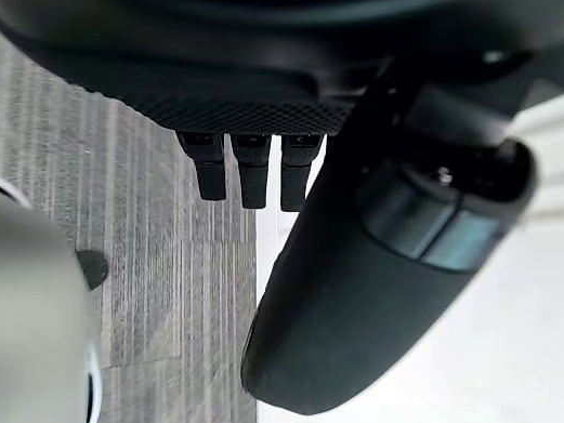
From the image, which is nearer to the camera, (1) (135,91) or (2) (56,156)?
(1) (135,91)

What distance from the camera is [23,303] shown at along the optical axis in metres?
0.10

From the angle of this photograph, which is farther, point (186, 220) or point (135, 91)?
point (186, 220)

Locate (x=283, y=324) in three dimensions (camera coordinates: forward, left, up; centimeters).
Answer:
(6.3, 0.0, -2.2)

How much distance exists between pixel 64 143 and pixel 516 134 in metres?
0.61

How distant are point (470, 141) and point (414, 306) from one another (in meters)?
0.03

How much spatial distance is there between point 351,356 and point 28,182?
0.61 m

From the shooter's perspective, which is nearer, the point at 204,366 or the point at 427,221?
the point at 427,221

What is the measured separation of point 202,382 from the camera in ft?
1.93

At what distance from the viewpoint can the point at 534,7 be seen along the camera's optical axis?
4.3 centimetres

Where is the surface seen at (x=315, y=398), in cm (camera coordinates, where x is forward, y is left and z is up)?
(7.4, -0.8, -4.4)

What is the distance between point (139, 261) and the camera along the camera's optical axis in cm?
56.4

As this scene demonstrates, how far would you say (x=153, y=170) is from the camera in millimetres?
596

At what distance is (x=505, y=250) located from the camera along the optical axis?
26.6cm

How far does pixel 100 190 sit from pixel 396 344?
23.41 inches

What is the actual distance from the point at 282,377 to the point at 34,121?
2.039ft

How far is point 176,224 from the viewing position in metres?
0.60

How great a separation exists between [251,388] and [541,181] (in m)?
0.27

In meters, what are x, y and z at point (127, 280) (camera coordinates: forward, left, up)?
(0.551, 0.271, -0.121)

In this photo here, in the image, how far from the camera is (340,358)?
0.06 m

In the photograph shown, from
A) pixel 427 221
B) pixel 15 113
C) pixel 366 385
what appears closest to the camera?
pixel 427 221

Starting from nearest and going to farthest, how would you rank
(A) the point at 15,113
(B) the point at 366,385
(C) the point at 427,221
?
(C) the point at 427,221
(B) the point at 366,385
(A) the point at 15,113

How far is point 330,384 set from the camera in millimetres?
69
